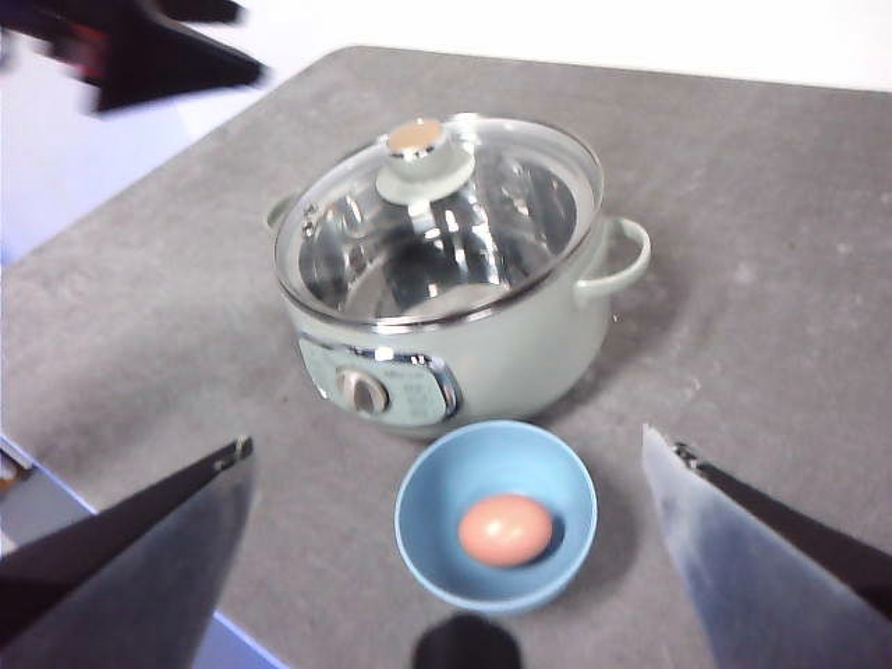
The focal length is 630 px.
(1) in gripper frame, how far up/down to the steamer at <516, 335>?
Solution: down 7.1 cm
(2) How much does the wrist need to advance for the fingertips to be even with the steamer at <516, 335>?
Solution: 24.8 cm
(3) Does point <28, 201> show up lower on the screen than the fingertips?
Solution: nope
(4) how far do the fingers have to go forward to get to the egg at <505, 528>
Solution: 19.5 cm
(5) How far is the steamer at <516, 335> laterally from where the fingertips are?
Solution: right 3.7 cm
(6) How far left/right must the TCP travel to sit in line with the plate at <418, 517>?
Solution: left 2.4 cm
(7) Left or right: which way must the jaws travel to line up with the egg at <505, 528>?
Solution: right
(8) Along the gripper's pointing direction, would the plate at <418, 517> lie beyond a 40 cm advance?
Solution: nope
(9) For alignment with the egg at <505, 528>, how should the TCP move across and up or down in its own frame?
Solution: right 2.9 cm and down 17.5 cm
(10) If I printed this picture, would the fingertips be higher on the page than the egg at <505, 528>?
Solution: yep
